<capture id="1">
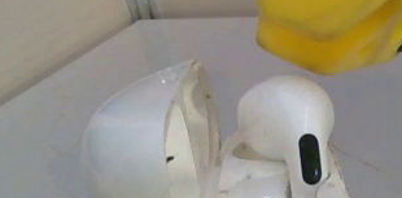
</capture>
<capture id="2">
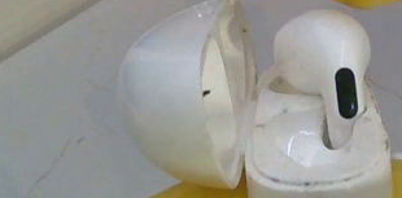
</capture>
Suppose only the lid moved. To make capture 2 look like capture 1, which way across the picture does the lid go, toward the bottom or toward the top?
toward the bottom
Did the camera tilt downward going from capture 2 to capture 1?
no
